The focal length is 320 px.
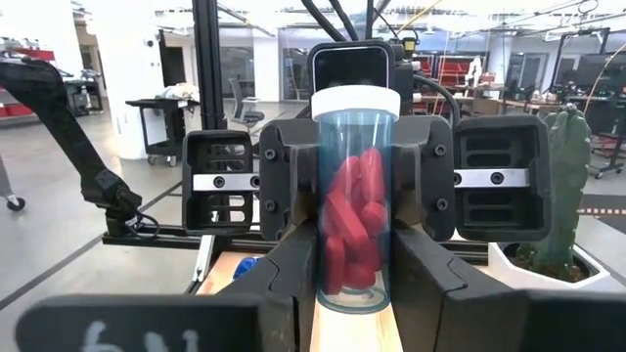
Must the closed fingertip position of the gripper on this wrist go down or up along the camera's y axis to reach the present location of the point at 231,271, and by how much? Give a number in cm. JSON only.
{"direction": "down", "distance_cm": 17.0}

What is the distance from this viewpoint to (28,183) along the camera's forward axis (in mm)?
3271

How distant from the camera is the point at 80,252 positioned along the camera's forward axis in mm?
2118

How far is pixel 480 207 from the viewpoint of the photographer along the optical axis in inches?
6.54

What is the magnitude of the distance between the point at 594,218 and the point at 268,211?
12.982 feet

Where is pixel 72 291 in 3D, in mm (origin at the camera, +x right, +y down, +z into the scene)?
(-1357, 626, 1748)

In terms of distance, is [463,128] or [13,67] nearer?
[463,128]

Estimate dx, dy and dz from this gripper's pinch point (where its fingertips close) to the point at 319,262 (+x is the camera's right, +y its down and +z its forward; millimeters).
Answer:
(-10, 7, -12)

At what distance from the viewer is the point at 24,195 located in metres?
2.97

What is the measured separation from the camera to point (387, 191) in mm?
95

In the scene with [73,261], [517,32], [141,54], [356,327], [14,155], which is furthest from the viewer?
[517,32]

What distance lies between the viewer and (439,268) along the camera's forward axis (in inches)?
2.74

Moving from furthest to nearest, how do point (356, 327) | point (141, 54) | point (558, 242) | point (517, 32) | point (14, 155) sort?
point (517, 32)
point (14, 155)
point (141, 54)
point (356, 327)
point (558, 242)

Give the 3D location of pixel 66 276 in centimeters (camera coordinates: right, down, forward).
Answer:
(-149.8, 57.9, 187.7)

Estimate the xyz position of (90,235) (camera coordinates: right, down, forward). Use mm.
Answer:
(-1677, 415, 2331)

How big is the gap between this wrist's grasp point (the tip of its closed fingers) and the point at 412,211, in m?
0.02

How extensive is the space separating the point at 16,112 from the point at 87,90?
1.44 m

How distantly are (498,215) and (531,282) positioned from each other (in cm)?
35.4

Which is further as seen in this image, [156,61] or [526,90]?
[526,90]

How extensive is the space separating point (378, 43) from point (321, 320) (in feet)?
1.52

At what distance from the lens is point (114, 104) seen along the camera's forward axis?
363.7cm

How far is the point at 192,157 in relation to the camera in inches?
6.99

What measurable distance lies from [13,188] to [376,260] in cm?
427.7

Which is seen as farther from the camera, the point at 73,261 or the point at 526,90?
the point at 526,90

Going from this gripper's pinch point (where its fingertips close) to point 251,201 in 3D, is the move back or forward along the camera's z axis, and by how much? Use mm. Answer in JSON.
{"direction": "forward", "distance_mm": 75}

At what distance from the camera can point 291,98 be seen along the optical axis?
456.1 centimetres

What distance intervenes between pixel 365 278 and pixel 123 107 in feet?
14.19
